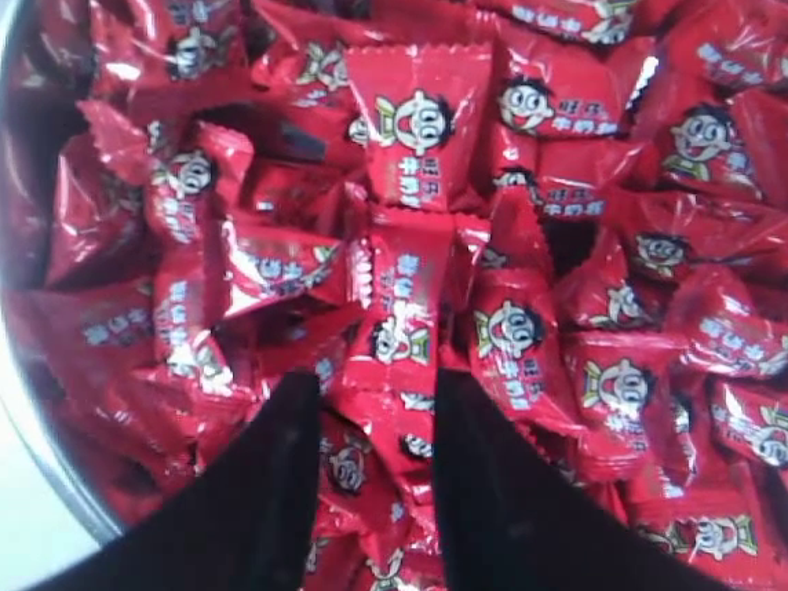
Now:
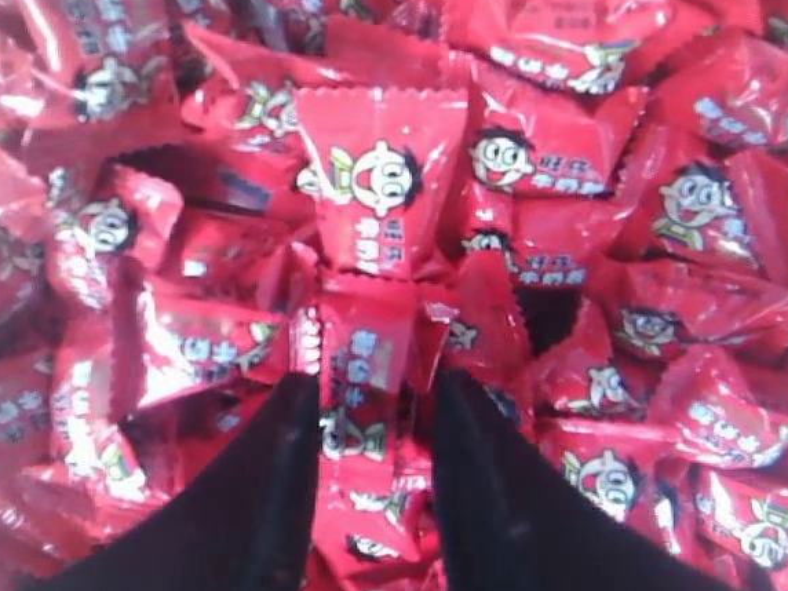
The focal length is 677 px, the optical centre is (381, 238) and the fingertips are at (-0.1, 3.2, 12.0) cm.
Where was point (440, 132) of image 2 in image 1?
[469, 82]
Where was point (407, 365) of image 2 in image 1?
[446, 283]
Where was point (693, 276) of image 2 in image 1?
[700, 204]
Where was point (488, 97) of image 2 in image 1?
[511, 50]
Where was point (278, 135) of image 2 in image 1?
[332, 90]
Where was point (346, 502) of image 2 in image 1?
[397, 400]
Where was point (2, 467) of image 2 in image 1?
[115, 369]
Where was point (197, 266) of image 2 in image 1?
[267, 205]
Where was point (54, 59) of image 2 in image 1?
[151, 30]
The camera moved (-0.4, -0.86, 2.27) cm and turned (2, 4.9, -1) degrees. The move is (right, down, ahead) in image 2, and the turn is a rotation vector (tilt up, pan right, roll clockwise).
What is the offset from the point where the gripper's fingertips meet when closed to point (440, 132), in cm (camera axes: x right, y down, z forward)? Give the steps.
Match in image 1: (469, 82)
Lens distortion: small
With the camera's turn undone = (469, 82) rotated by (-2, -4.9, 1) degrees = (413, 109)
Disparity in x = 413 - 440 = -27 px
Pixels from centre = 413 - 381 = 32 px
Depth = (focal length * move right - pixels from centre * move ahead) / disparity = (677 * (-0.4) - 32 * 2.27) / (-27) = (-270.8 - 72.64) / (-27) = -343.44 / (-27) = 12.7 cm
Right of the camera = (x - centre x) * depth / focal length = (440 - 381) * 12.7 / 677 = 1.1 cm
Down from the camera = (y - centre y) * depth / focal length = (132 - 238) * 12.7 / 677 = -2.0 cm
Offset = (right, down, depth) - fingertips = (1.1, -2.0, 12.7) - (-0.1, 3.2, 12.0) = (1.2, -5.2, 0.7) cm
Between the fingers? no
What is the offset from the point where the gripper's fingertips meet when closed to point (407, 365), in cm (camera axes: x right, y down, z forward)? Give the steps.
Match in image 1: (446, 283)
Lens distortion: small
With the camera's turn undone = (446, 283) rotated by (-2, -4.9, 1) degrees = (387, 307)
Disparity in y = 307 - 365 = -58 px
Pixels from centre = 307 - 238 = 69 px
Depth = (focal length * move down - pixels from centre * move ahead) / disparity = (677 * (-0.86) - 69 * 2.27) / (-58) = (-582.22 - 156.63) / (-58) = -738.85 / (-58) = 12.7 cm
Right of the camera = (x - centre x) * depth / focal length = (407 - 381) * 12.7 / 677 = 0.5 cm
Down from the camera = (y - centre y) * depth / focal length = (365 - 238) * 12.7 / 677 = 2.4 cm
Offset = (right, down, depth) - fingertips = (0.5, 2.4, 12.7) - (-0.1, 3.2, 12.0) = (0.6, -0.8, 0.7) cm
Between the fingers? maybe
